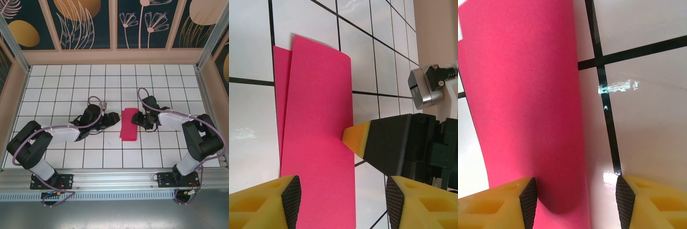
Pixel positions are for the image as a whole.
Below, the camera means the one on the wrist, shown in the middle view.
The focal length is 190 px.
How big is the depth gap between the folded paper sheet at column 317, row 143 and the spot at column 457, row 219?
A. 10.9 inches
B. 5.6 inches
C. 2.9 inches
B. 5.6 inches
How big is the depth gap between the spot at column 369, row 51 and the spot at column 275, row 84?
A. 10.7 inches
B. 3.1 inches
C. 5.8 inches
C. 5.8 inches
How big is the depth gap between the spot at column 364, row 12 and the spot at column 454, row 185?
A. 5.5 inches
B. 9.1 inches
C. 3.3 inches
A. 5.5 inches
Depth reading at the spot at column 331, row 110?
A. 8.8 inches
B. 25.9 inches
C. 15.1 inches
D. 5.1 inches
A. 8.8 inches
